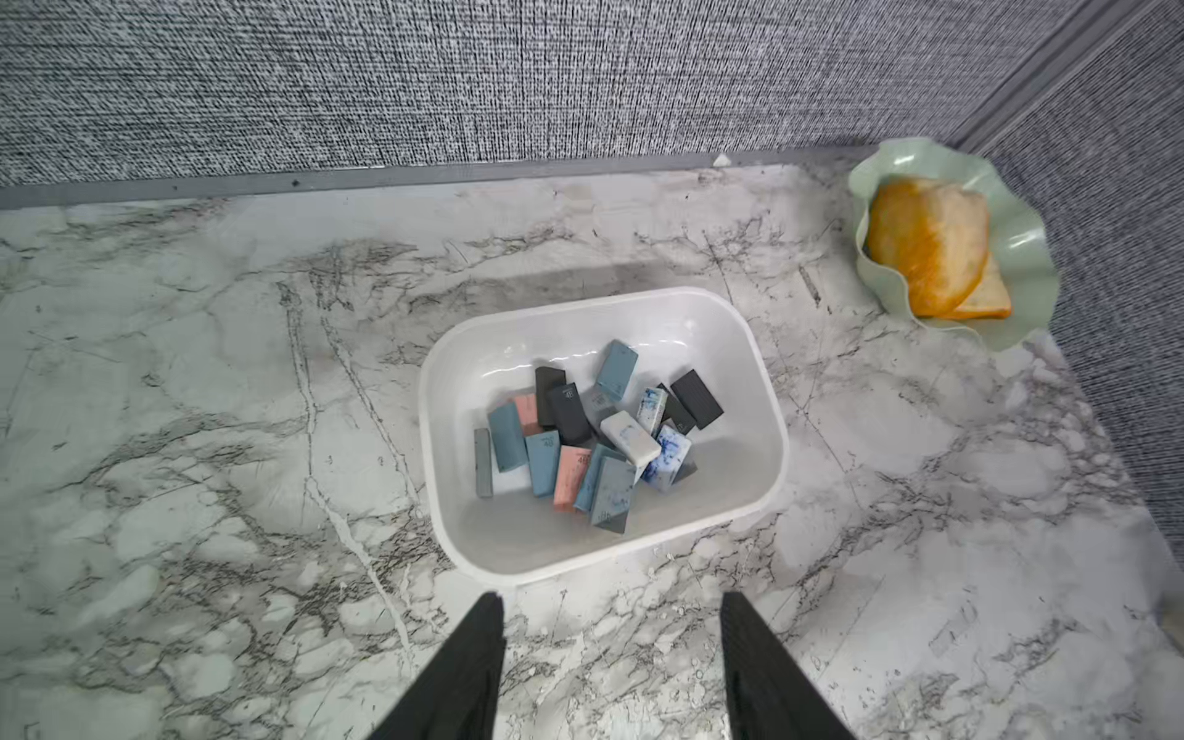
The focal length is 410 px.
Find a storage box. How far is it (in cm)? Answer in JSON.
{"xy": [441, 512], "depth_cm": 24.0}
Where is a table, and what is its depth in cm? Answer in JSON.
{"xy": [192, 384], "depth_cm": 29.2}
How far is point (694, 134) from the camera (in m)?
0.454
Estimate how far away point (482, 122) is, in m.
0.384
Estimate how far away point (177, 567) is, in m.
0.259
